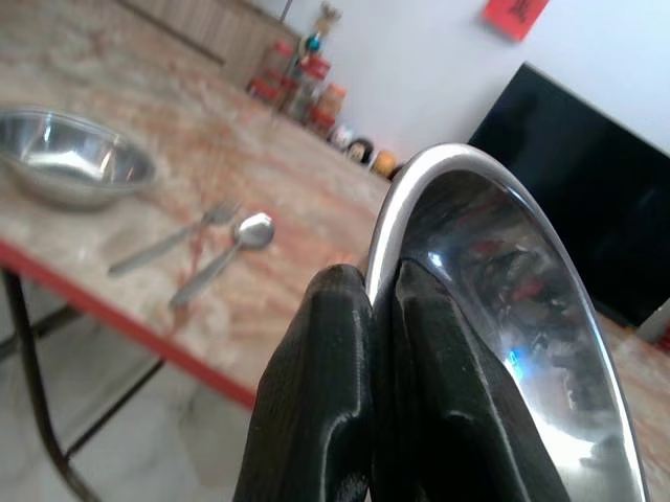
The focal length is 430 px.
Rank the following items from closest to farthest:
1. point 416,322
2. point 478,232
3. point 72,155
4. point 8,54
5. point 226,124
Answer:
1. point 416,322
2. point 478,232
3. point 72,155
4. point 8,54
5. point 226,124

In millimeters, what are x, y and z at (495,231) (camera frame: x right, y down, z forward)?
(64, -9, 174)

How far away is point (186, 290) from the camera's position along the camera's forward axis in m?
0.33

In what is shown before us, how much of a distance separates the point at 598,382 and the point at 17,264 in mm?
348

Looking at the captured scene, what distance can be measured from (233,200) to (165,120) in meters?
0.20

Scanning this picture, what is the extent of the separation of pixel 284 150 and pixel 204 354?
0.59m

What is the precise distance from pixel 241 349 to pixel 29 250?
0.16 m

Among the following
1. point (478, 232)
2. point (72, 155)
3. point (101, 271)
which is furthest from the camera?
point (72, 155)

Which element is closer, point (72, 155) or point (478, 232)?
point (478, 232)

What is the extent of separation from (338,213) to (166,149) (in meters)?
0.27

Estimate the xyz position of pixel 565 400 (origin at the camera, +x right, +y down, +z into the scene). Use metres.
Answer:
(0.102, 0.066, 0.190)

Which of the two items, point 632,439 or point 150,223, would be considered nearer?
point 632,439

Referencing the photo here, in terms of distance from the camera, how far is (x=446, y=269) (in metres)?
0.17

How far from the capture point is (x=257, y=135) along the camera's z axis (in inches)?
31.60

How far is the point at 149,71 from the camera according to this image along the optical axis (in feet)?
2.55

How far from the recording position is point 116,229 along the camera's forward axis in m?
0.35

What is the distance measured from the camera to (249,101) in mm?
1005

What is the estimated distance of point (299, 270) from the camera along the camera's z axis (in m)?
0.46

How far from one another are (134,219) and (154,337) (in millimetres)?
136

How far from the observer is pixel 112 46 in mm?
784

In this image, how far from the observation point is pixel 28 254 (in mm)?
281

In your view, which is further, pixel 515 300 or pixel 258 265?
pixel 258 265

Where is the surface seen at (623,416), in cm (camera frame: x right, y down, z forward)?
(12.4, 7.1, 18.4)
